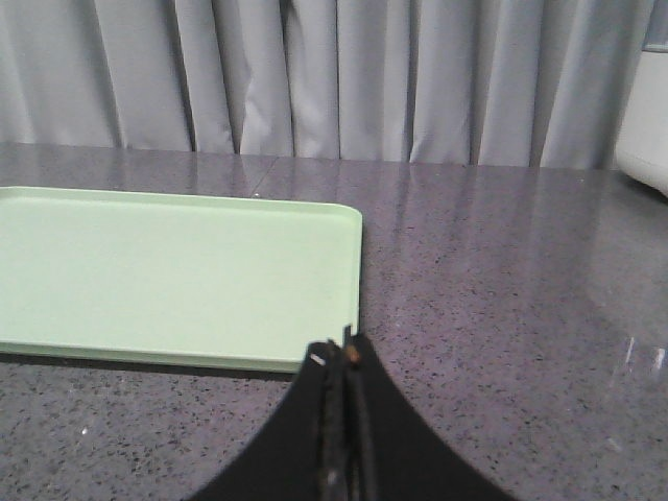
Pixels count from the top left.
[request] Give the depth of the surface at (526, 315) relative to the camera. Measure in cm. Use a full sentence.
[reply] From where the picture was taken, the surface at (526, 315) is about 34.2 centimetres away.
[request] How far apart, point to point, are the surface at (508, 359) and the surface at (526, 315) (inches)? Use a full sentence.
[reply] The segment joining the surface at (508, 359) and the surface at (526, 315) has a length of 2.3 inches.
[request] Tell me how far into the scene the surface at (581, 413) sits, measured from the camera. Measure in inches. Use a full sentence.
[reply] Looking through the camera, the surface at (581, 413) is about 10.0 inches away.
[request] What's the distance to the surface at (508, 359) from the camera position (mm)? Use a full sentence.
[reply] Seen from the camera, the surface at (508, 359) lies at a depth of 294 millimetres.
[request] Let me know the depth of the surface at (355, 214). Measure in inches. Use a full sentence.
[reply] The camera sees the surface at (355, 214) at a depth of 19.2 inches.
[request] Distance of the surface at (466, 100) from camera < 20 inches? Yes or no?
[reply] No.
